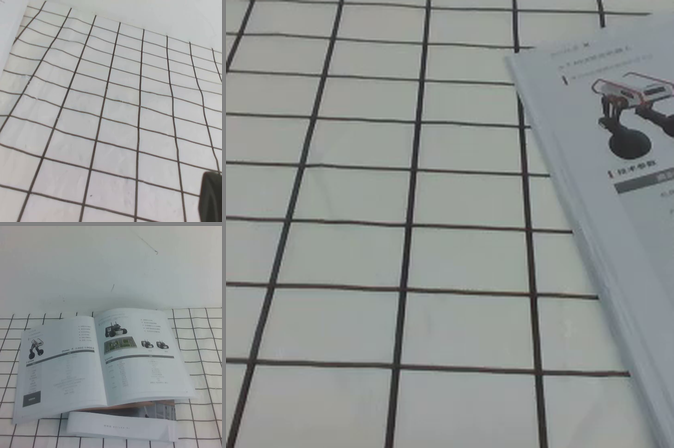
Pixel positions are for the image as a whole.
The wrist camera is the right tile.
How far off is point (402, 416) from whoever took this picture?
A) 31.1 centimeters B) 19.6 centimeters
A)

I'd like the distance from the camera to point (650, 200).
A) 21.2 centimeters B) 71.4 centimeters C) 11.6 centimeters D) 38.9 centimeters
D)

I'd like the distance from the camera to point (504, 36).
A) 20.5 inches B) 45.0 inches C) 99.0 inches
A)

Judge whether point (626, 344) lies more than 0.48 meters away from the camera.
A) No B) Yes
A)

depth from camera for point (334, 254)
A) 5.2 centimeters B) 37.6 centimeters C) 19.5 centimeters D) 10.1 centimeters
B)

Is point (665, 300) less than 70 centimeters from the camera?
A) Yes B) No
A)

